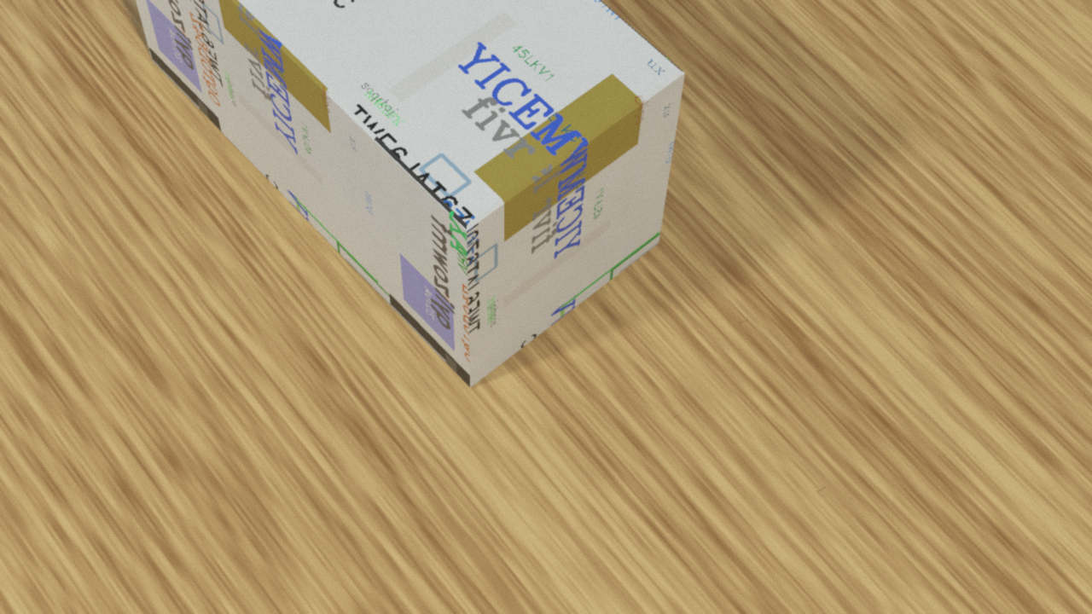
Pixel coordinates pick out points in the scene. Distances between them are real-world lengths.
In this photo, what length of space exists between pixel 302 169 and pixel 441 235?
6.2 cm

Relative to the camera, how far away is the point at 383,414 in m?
0.408

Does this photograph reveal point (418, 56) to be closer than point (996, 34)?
Yes

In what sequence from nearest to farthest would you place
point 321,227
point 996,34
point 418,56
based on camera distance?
point 418,56 → point 321,227 → point 996,34

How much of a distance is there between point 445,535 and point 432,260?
64 mm

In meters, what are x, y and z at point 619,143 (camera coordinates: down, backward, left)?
(-0.035, -0.375, -0.016)

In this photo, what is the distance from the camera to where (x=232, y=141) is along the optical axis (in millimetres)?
444

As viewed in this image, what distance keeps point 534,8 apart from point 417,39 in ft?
0.088

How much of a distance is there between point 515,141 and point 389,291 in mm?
69

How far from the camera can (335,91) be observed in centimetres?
36.8

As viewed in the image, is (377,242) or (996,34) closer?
(377,242)

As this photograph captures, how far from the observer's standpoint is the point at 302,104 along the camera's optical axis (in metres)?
0.384

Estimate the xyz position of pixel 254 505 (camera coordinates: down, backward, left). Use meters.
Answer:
(0.045, -0.396, 0.066)

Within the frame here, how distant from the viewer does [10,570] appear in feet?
1.266

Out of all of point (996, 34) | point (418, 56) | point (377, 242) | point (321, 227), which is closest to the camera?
point (418, 56)

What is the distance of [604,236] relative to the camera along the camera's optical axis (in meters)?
0.405

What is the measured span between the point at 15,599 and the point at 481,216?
13.6cm

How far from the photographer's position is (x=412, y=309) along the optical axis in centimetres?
41.0

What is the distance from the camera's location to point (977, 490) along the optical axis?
0.402m

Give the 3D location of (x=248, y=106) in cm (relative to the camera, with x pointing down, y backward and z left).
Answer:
(-4.8, -41.6, 7.1)

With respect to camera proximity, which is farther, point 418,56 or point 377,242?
point 377,242

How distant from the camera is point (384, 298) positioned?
422mm

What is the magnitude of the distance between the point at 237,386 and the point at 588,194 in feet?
0.320
